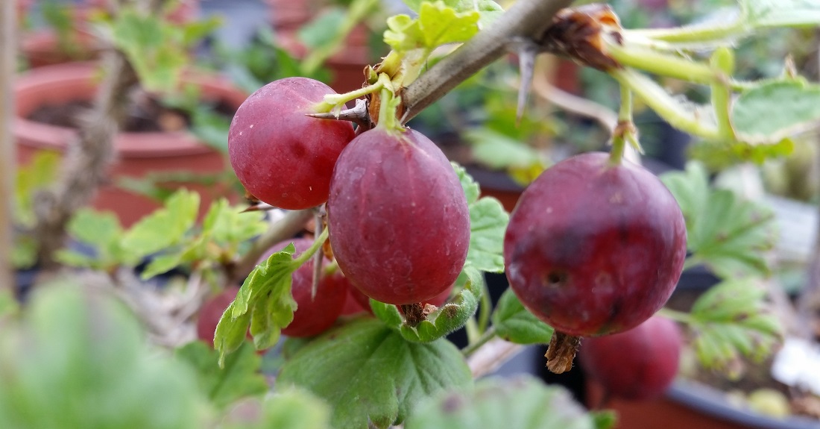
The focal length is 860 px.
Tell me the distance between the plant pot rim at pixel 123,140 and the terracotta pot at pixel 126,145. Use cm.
Straight line: 1.0 centimeters.

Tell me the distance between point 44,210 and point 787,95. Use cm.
Straight line: 43.9 centimeters.

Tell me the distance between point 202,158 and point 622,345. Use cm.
Straight line: 42.2 centimeters.

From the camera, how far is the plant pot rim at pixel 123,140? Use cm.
Around 67.5 centimeters.

